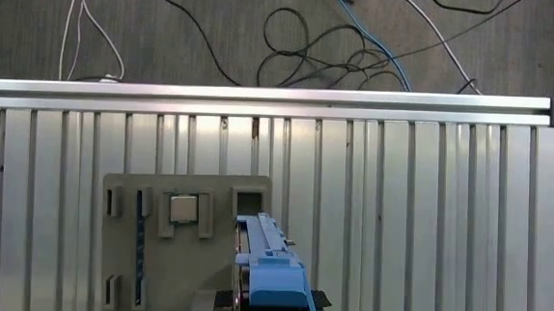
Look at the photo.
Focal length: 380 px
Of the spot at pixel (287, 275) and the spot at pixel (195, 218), the spot at pixel (195, 218) is lower.
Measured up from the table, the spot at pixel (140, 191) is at 2.7 cm.
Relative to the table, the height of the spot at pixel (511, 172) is 0.0 cm.
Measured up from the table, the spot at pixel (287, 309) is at 36.0 cm.
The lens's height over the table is 48.4 cm.
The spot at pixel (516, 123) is 0.0 cm above the table.
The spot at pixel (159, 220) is 1.8 cm above the table.
